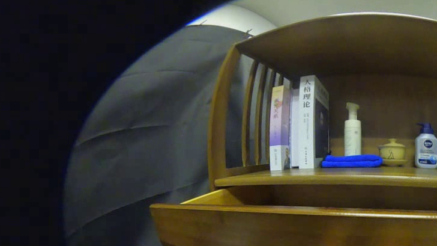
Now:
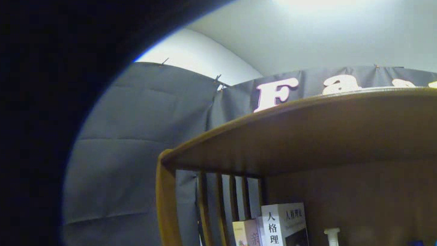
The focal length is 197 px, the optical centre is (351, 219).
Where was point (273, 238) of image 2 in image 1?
[306, 95]
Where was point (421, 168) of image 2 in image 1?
[430, 83]
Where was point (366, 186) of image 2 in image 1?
[384, 89]
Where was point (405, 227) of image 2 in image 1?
[415, 122]
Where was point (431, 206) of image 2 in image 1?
out of view
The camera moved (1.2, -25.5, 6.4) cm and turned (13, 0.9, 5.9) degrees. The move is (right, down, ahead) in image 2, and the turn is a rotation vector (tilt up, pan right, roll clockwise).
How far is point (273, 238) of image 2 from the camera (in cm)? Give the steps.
Match in image 1: (306, 95)
Lens distortion: too large to triangulate
Depth ≈ 34.5 cm
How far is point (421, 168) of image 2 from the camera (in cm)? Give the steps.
Match in image 1: (430, 83)
Lens distortion: too large to triangulate
Depth ≈ 48.2 cm
